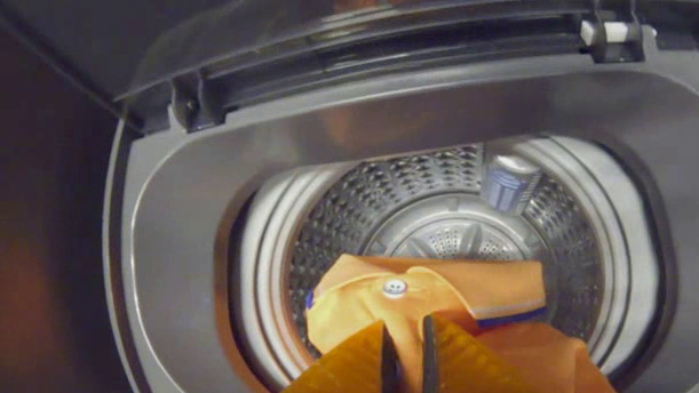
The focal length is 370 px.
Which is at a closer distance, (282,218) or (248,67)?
(248,67)

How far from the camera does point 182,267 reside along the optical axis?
0.213 meters

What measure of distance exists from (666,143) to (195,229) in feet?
0.948

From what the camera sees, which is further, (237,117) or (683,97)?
(237,117)

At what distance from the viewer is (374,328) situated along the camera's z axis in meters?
0.132

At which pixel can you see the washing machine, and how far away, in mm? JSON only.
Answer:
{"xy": [174, 219], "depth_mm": 213}

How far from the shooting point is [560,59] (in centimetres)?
14.4

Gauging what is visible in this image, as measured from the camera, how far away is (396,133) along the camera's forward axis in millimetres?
193

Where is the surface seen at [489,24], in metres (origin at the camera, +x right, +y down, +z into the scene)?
(0.065, -0.096, 0.151)

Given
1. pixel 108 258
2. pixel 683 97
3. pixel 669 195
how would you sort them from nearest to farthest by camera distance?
pixel 683 97 < pixel 669 195 < pixel 108 258

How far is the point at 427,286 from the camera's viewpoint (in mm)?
147

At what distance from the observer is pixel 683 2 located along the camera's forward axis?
106 mm

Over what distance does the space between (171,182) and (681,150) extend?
29.5 cm

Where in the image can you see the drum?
(459, 215)

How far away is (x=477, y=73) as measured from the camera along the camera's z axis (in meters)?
0.154

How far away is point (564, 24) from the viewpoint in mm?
143

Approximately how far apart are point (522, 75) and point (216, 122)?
0.527 ft

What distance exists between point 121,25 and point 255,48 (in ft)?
0.264

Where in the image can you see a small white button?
[392, 286]

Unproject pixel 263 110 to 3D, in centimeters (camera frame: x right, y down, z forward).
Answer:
(-4.6, -5.1, 18.6)
